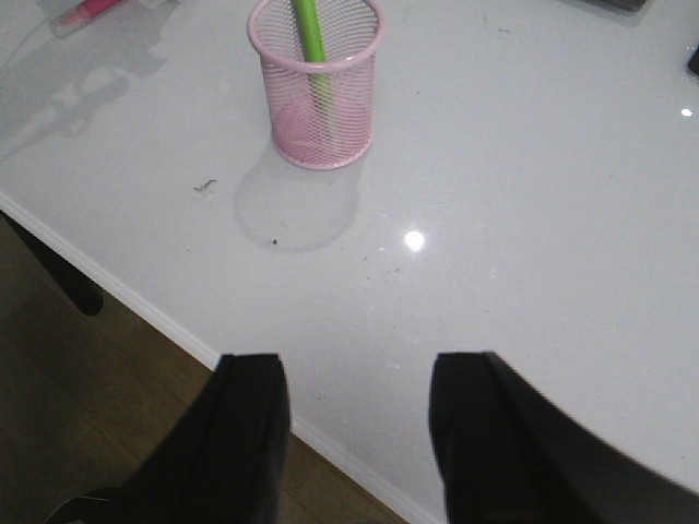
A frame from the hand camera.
[request] Quick one: point (695,406) or point (377,179), which is farther out from the camera?
[reply] point (377,179)
[request] Is point (202,230) more remote from the camera than point (616,33)? (Y/N)
[reply] N.
[request] How far from the camera would you say point (441,224) is? Answer in centimeters.
[reply] 38.7
